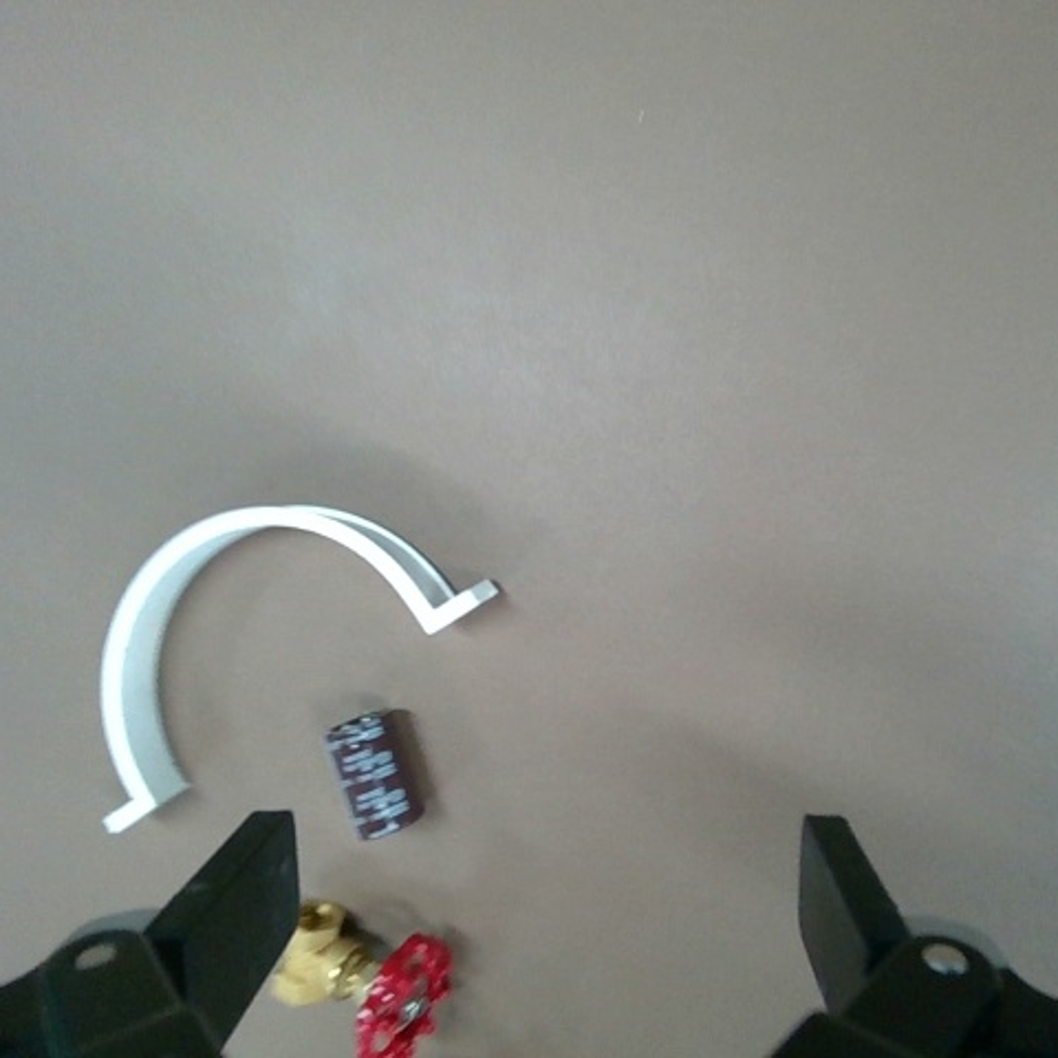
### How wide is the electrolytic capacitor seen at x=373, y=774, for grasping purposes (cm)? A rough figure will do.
3 cm.

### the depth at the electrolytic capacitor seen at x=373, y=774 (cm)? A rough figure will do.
35 cm.

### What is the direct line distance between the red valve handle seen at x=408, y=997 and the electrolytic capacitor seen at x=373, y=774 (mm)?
88 mm.

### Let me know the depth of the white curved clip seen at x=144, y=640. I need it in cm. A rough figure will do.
37 cm.

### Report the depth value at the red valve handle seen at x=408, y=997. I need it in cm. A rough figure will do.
34 cm.

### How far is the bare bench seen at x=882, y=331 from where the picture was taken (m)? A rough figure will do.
0.33 m.

